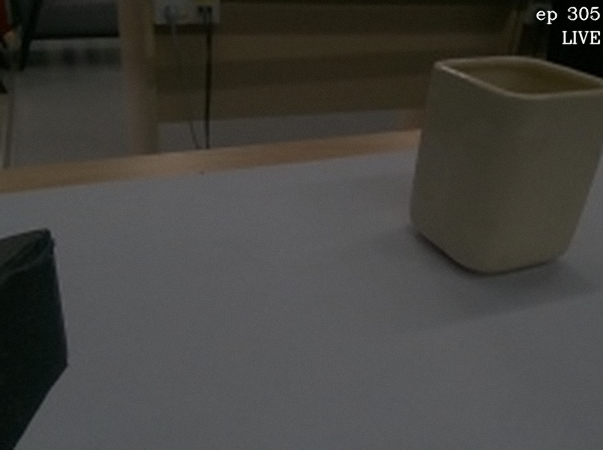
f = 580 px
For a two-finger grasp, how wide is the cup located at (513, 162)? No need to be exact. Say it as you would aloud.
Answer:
ten centimetres
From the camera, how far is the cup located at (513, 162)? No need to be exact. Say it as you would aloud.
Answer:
thirty centimetres
